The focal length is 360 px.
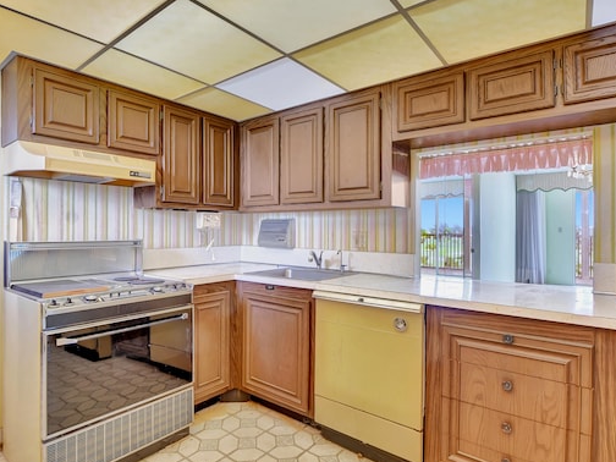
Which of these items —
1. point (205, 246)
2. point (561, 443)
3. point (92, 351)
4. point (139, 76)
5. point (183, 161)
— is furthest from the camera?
point (205, 246)

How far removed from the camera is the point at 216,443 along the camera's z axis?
87.3 inches

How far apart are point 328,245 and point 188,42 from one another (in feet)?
5.92

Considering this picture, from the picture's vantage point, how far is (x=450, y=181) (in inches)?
106

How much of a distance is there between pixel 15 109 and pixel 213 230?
170 centimetres

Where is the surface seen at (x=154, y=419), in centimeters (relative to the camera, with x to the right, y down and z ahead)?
(-91, 111, 213)

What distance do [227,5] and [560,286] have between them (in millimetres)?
2361

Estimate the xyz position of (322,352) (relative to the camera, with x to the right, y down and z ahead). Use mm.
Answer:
(87, 765, 2283)

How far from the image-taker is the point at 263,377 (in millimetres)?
2594

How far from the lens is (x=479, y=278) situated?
8.44 ft

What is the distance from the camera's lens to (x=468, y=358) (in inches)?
70.3

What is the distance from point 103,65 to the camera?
83.4 inches

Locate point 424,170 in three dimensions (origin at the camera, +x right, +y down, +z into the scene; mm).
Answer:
(841, -438, 2632)

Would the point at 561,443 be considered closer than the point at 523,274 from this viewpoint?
Yes

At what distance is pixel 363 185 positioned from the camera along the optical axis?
2.48m

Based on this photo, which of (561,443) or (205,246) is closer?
(561,443)

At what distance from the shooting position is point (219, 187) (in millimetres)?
3086

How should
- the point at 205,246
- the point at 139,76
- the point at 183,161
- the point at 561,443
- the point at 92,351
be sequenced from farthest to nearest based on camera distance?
the point at 205,246 → the point at 183,161 → the point at 139,76 → the point at 92,351 → the point at 561,443

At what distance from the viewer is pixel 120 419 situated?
6.50 feet

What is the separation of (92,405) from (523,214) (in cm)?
300

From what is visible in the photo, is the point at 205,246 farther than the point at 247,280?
Yes

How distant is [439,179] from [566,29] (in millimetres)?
1144

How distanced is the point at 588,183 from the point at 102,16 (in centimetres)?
268
